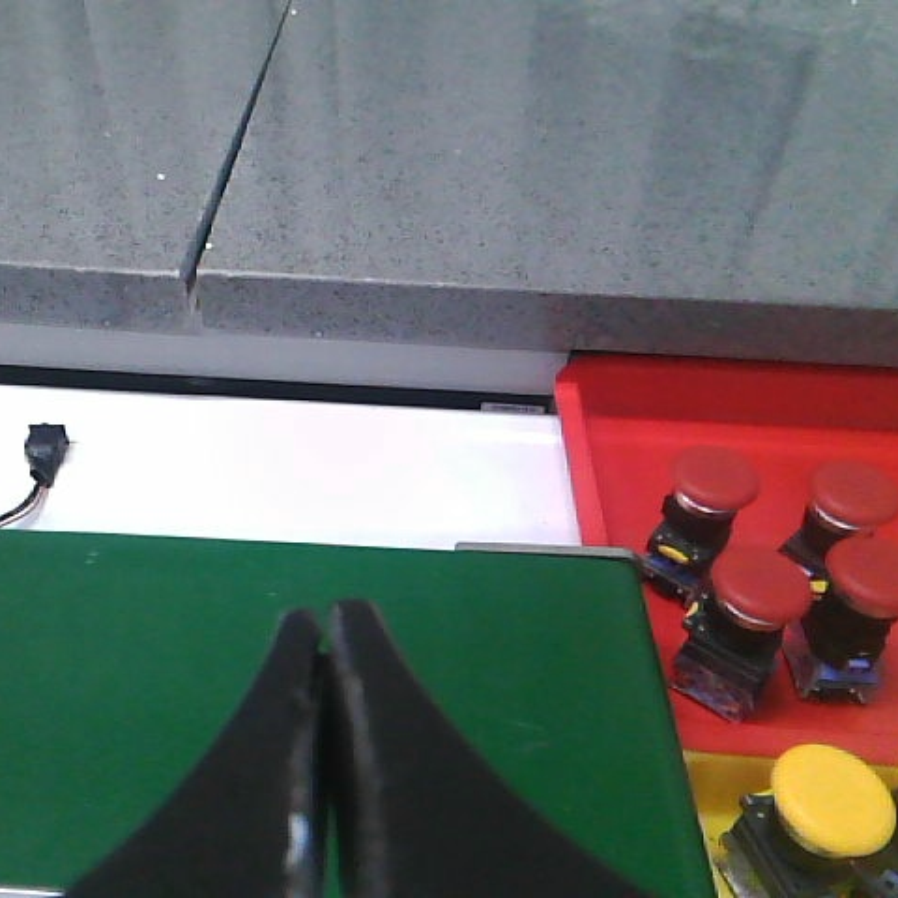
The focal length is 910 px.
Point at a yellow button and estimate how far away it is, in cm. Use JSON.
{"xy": [833, 803], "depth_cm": 29.9}
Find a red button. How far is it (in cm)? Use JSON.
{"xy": [874, 571], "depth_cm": 37.2}
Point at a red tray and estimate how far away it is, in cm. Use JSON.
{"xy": [633, 410], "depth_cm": 54.8}
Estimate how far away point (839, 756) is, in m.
0.31
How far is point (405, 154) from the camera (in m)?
0.61
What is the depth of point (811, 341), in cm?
49.7
